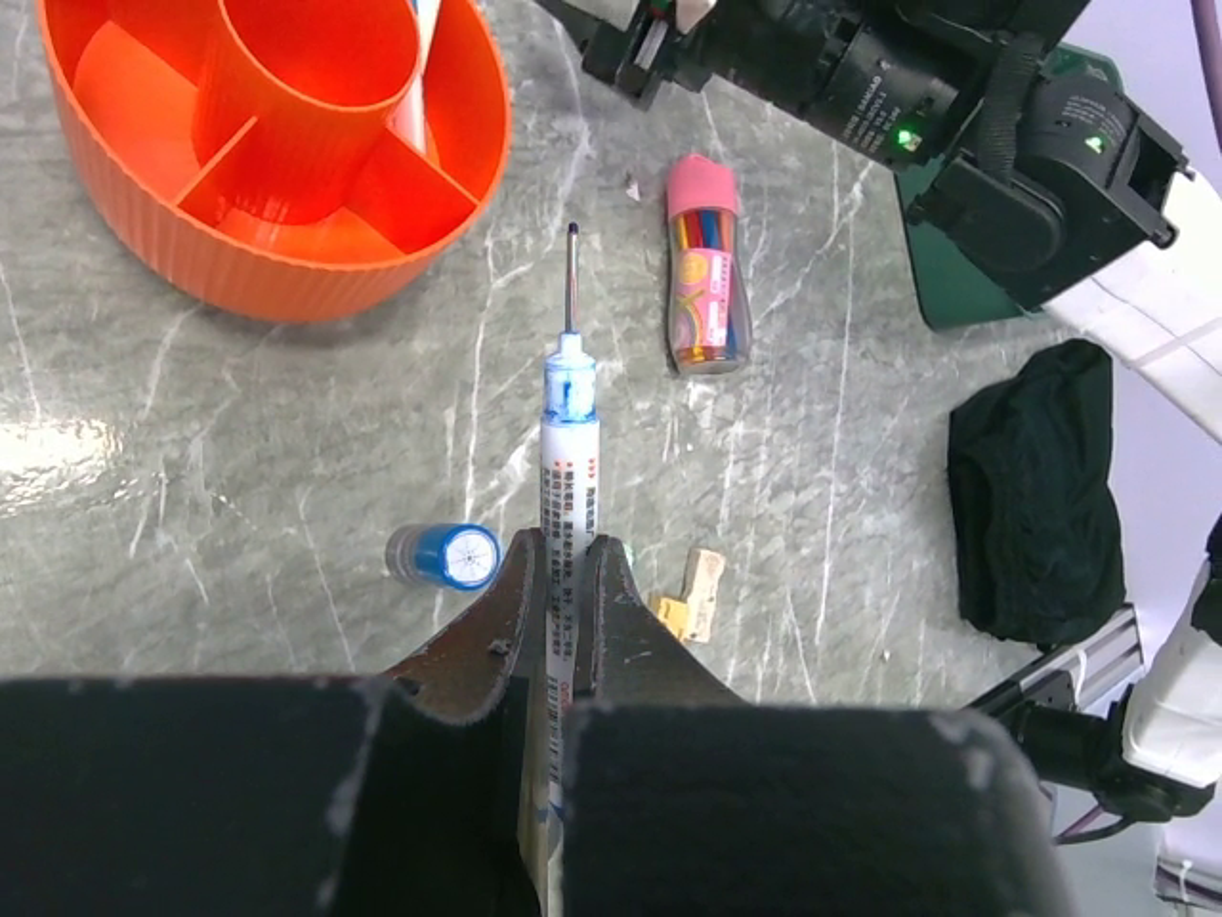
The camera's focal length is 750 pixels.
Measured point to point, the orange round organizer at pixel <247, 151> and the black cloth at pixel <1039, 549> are twenty-six inches apart.
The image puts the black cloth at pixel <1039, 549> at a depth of twenty-five inches.
